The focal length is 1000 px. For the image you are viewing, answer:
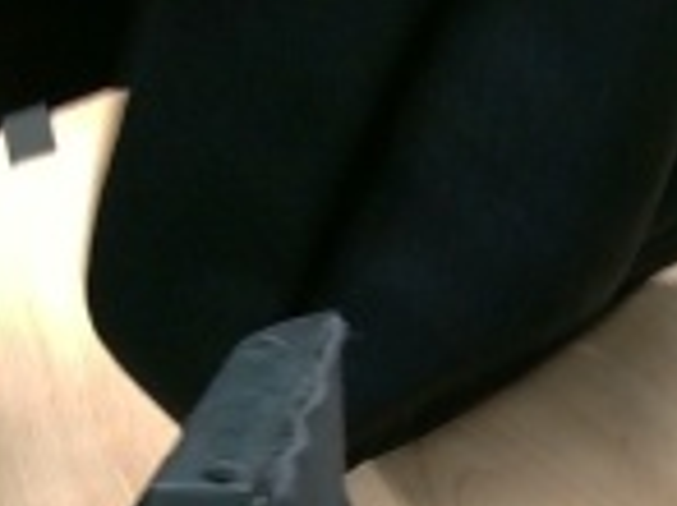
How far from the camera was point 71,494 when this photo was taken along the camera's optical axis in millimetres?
281

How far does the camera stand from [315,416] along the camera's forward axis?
8.4 centimetres

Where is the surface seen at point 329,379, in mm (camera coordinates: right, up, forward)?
(-1, -12, 91)

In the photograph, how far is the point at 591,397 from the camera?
0.262m

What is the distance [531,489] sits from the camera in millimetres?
242

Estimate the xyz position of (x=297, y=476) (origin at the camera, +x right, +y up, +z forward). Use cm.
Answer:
(-0.3, -1.7, 7.6)

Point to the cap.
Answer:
(513, 71)

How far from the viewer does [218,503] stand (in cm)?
7.0

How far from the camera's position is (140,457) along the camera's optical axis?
0.942 ft

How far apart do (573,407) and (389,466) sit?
5.2 cm

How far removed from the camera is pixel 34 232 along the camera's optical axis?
0.409 meters

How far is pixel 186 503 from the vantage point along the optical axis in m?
0.071
